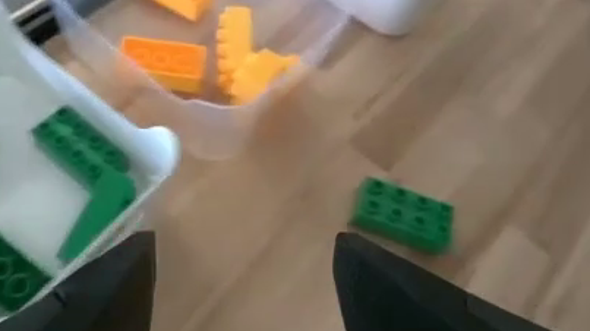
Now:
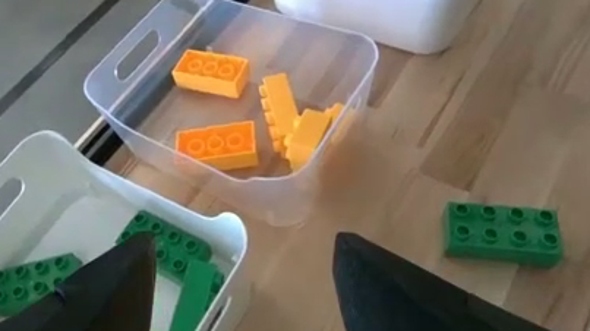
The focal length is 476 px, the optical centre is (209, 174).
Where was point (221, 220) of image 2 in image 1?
[151, 135]
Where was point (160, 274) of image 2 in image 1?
[70, 176]
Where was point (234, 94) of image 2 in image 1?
[192, 15]
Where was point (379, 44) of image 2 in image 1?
[344, 11]
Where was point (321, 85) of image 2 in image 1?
[281, 32]
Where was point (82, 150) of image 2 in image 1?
[18, 23]
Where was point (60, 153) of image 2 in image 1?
out of view
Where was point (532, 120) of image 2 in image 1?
[456, 124]
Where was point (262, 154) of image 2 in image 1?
[205, 83]
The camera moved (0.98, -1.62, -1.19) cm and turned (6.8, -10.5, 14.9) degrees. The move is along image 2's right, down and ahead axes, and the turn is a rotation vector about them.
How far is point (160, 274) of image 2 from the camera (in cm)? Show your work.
In image 1: (70, 176)
Lens distortion: small
Corrected for the turn = (70, 176) rotated by (-6.8, 10.5, -14.9) degrees = (171, 255)
Shift in y = 255 − 274 = -19 px
Pixels from centre = 255 − 174 = 81 px
Depth = (focal length × move down − pixels from centre × move ahead) / shift = (476 × (-1.62) − 81 × (-1.19)) / (-19) = (-771.12 − (-96.39)) / (-19) = -674.73 / (-19) = 35.5 cm
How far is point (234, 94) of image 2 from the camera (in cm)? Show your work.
In image 1: (192, 15)
Lens distortion: small
Corrected for the turn = (192, 15) rotated by (-6.8, 10.5, -14.9) degrees = (246, 73)
Shift in y = 73 − 94 = -21 px
Pixels from centre = 73 − 174 = -101 px
Depth = (focal length × move down − pixels from centre × move ahead) / shift = (476 × (-1.62) − (-101) × (-1.19)) / (-21) = (-771.12 − 120.19) / (-21) = -891.31 / (-21) = 42.4 cm
